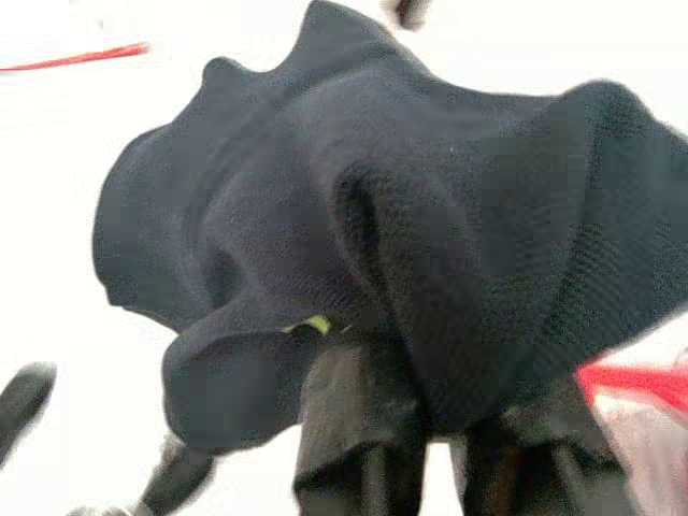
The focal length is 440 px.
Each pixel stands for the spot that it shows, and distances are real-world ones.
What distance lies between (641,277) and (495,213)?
0.066ft

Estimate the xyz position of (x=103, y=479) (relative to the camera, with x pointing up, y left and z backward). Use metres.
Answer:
(-0.344, 0.363, -0.649)

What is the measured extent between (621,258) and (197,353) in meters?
0.10

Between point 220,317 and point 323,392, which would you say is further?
point 220,317

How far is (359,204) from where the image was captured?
6.1cm

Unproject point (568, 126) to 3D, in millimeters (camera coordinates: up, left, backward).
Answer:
(18, -31, -60)

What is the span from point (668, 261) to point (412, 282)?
3.4cm

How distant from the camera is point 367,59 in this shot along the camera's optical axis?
0.13m

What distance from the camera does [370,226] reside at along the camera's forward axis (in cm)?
6.2

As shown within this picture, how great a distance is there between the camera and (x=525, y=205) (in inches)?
2.35

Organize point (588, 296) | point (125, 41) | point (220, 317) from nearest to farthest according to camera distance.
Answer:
point (588, 296) → point (220, 317) → point (125, 41)

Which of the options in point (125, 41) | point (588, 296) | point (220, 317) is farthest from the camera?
point (125, 41)

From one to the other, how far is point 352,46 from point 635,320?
11.0 cm

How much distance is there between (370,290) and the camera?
0.06 m

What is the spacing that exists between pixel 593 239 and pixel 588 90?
0.070 feet

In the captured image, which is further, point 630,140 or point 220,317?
point 220,317

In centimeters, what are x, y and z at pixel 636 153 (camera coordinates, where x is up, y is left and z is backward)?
(1.4, -4.0, -5.9)

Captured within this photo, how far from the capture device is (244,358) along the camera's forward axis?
11.3 cm

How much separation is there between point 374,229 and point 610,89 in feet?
0.12

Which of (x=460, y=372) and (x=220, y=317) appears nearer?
(x=460, y=372)

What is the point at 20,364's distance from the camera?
2.215 ft

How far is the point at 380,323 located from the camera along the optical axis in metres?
0.06

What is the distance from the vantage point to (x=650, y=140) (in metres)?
0.06
